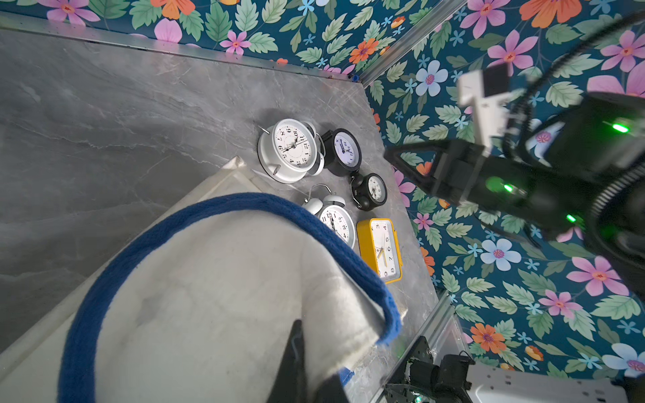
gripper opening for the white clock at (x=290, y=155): 12 centimetres.
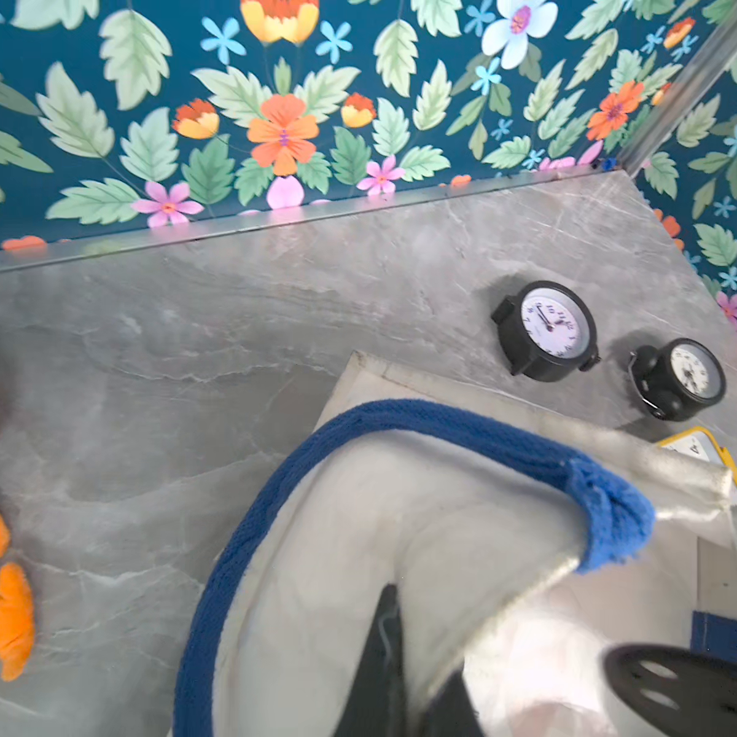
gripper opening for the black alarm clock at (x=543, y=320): 11 centimetres.
